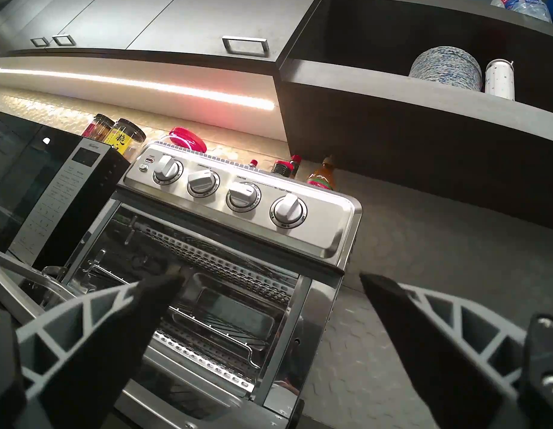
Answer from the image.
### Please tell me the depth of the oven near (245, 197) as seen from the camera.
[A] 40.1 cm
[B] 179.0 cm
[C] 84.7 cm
A

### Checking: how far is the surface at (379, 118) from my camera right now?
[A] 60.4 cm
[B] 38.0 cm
A

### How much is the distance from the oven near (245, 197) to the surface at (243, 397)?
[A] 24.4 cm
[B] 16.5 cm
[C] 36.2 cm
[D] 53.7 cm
A

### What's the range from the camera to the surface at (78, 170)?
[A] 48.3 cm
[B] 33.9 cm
A

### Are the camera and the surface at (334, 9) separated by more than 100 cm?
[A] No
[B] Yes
A

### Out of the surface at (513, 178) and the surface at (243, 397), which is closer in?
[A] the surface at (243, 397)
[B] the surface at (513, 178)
A

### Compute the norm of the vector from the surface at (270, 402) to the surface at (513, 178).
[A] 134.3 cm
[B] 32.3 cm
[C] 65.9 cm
C

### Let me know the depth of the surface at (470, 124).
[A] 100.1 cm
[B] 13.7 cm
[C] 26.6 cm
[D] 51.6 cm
D

